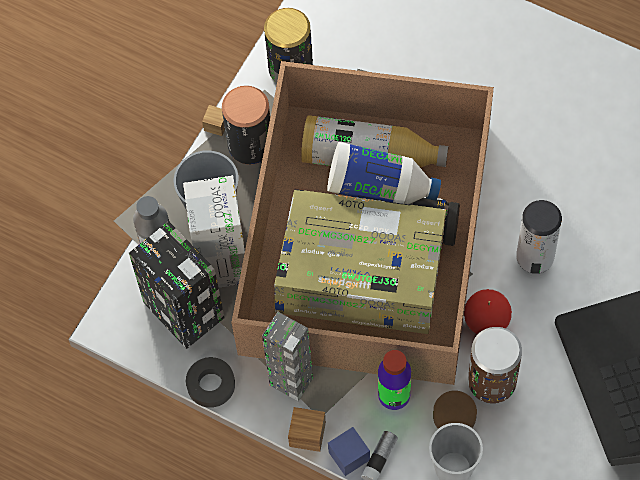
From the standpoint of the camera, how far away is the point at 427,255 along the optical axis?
2.51 metres

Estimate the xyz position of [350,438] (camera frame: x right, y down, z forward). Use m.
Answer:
(0.040, 0.263, 2.503)

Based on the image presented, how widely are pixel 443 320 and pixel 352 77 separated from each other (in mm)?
364

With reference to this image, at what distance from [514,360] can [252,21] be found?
1.27 m

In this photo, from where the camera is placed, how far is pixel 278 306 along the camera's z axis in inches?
99.06

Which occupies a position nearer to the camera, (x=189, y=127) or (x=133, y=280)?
(x=133, y=280)

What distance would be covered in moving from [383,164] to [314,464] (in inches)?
16.33

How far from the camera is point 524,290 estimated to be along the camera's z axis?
2627mm

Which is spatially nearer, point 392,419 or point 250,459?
point 392,419

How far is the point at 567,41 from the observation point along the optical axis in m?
2.79

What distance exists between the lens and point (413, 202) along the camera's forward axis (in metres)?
2.62

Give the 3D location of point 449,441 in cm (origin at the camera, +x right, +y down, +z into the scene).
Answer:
(17.1, 26.6, 249.7)

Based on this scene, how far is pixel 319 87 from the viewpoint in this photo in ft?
8.83

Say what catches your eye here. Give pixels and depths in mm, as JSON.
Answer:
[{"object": "can", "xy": [538, 236], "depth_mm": 2522}, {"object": "cube", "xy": [349, 451], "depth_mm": 2495}]

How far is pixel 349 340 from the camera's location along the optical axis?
2483 mm

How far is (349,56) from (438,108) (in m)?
0.18

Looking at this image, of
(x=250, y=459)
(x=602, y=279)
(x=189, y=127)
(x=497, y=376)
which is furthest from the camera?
(x=189, y=127)

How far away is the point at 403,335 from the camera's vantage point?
2.60 m
